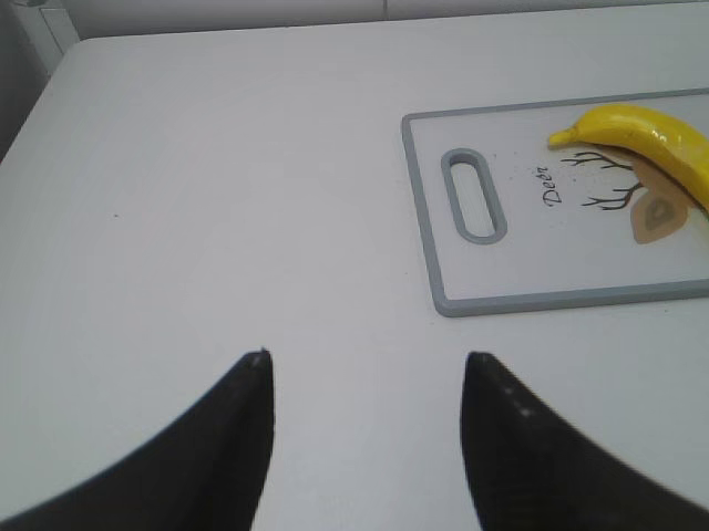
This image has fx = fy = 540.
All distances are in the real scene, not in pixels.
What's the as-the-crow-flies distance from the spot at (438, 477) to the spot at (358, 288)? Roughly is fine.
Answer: A straight line from the spot at (438, 477) to the spot at (358, 288) would be 145 millimeters long.
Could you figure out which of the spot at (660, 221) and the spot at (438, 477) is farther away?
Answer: Between the spot at (660, 221) and the spot at (438, 477), the object deeper in the scene is the spot at (660, 221).
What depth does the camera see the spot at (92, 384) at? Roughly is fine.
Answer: The camera sees the spot at (92, 384) at a depth of 372 millimeters.
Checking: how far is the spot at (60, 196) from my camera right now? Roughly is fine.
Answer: The spot at (60, 196) lies at roughly 491 millimeters from the camera.
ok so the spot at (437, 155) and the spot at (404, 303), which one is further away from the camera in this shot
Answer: Between the spot at (437, 155) and the spot at (404, 303), the object deeper in the scene is the spot at (437, 155).
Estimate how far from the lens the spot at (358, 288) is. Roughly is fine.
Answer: The camera's distance to the spot at (358, 288) comes out to 411 millimeters.
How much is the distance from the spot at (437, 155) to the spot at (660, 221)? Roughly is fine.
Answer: The actual distance between the spot at (437, 155) and the spot at (660, 221) is close to 188 millimeters.
